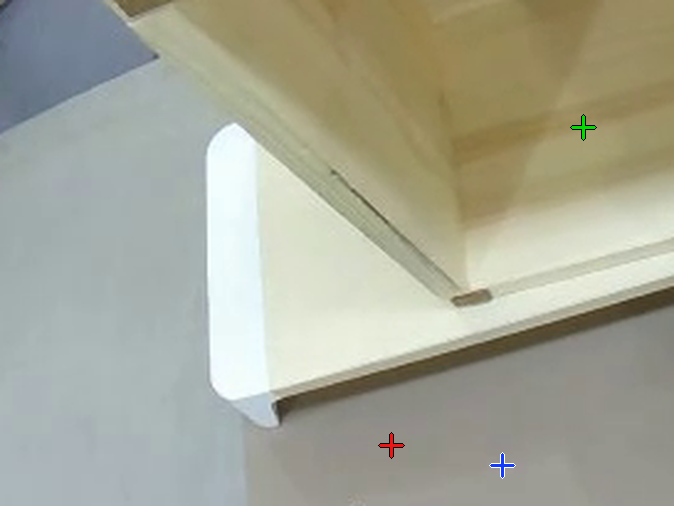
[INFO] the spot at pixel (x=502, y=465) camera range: 479 mm
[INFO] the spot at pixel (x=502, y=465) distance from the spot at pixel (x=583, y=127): 190 mm
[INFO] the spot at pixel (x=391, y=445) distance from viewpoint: 513 mm
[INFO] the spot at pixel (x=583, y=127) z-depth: 452 mm
